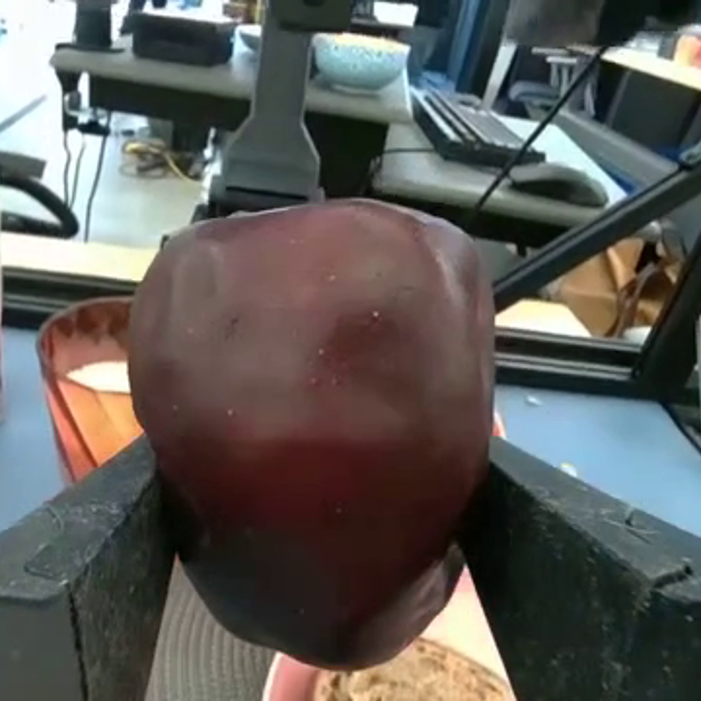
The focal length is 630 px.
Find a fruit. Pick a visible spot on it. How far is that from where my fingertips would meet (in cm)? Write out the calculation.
Where the fingertips would meet: pixel (321, 467), depth ≈ 11.0 cm
Fruit: pixel (310, 367), depth ≈ 8.3 cm
Forward = object depth - fingertip depth = 8.3 - 11.0 = -2.7 cm
Right of the fingertips ≈ -0.4 cm
Down from the fingertips ≈ -1.8 cm
Total distance = sqrt(forward^2 + right^2 + down^2) = sqrt((-2.7)^2 + (-0.4)^2 + (-1.8)^2) = 3.3 cm
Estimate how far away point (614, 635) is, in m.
0.06
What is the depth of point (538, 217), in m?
0.76
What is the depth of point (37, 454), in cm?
39.1
